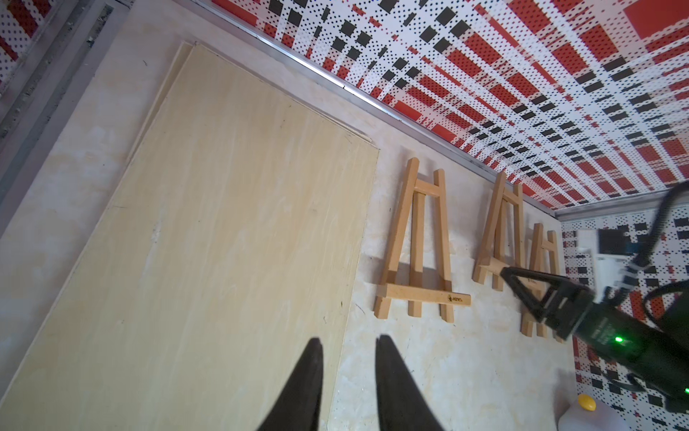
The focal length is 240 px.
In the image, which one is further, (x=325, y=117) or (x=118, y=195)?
(x=325, y=117)

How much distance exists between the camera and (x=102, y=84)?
27.8 centimetres

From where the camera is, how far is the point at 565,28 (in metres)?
0.338

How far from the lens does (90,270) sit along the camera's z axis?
9.56 inches

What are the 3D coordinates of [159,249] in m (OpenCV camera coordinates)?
(-0.211, 0.038, 0.271)

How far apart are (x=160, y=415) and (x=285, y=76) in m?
0.439

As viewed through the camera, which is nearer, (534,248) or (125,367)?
(125,367)

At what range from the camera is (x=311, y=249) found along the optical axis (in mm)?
349

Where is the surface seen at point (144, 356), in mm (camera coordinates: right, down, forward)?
(-211, 139, 250)

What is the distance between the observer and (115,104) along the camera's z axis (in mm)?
281

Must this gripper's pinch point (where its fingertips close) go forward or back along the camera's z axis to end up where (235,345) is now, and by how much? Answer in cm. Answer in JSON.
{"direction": "forward", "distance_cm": 19.3}

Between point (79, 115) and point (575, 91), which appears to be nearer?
point (79, 115)

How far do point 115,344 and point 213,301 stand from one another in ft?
0.294

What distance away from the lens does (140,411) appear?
241mm

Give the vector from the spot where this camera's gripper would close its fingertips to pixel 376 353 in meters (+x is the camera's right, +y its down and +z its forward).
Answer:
(0.011, -0.001, -0.003)

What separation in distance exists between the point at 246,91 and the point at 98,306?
288 mm

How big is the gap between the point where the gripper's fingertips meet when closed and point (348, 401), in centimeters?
32.6

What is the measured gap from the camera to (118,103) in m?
0.283

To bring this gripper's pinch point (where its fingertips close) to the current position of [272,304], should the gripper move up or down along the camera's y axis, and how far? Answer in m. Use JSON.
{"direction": "down", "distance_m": 0.060}

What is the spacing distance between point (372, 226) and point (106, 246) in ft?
1.131

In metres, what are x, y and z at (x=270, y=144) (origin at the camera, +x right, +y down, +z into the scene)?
(-0.111, -0.091, 0.346)

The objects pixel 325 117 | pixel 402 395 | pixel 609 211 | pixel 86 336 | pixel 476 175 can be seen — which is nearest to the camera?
pixel 402 395

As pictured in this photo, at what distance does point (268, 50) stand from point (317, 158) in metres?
0.198

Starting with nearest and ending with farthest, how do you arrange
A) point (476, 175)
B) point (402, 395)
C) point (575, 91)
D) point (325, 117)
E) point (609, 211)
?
1. point (402, 395)
2. point (325, 117)
3. point (575, 91)
4. point (476, 175)
5. point (609, 211)

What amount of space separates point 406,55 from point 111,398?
571mm

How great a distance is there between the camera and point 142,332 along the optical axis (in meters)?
0.253

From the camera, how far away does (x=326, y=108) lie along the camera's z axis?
0.425 metres
